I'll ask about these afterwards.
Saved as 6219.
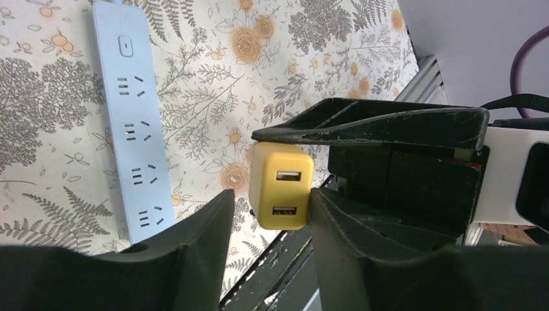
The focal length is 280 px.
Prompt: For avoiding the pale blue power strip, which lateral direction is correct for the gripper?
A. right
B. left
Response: A

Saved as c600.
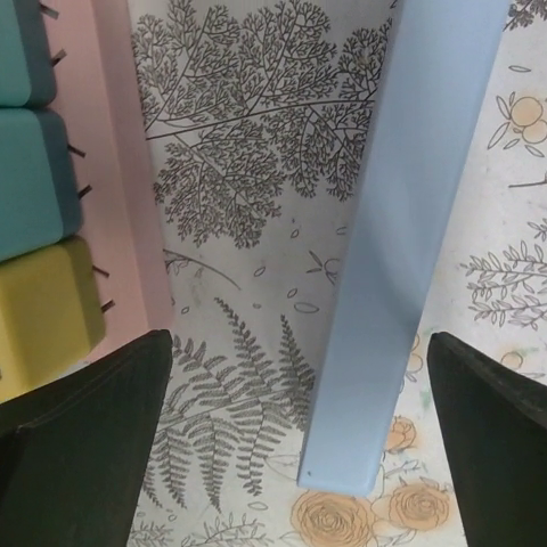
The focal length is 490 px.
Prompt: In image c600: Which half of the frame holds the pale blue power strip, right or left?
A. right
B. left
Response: A

